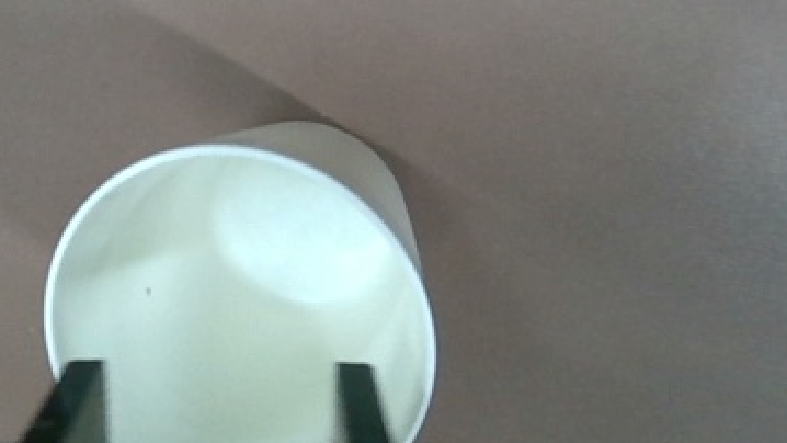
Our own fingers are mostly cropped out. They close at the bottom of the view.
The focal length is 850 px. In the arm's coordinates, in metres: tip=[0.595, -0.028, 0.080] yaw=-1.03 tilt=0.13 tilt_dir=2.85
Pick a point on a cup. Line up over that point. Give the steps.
Cup: at (242, 286)
Going straight down, the gripper lands at: (254, 307)
Offset right in the image ≈ -0.004 m
Offset up in the image ≈ 0.003 m
Image right, in the arm's axes = (cos(yaw), sin(yaw)) = (cos(-1.03), sin(-1.03)) = (0.515, -0.857)
Image up, in the arm's axes = (-sin(yaw), cos(yaw)) = (0.857, 0.515)
Move = offset right × image right + offset up × image up = -0.004 × (0.515, -0.857) + 0.003 × (0.857, 0.515) = (0.001, 0.005) m
Goal = tip + move = (0.595, -0.028) + (0.001, 0.005) = (0.596, -0.023) m
Distance to move = √(0.001² + 0.005²) = 0.005 m
Already lined up (within 0.02 m)? 0.005 < 0.02, so yes
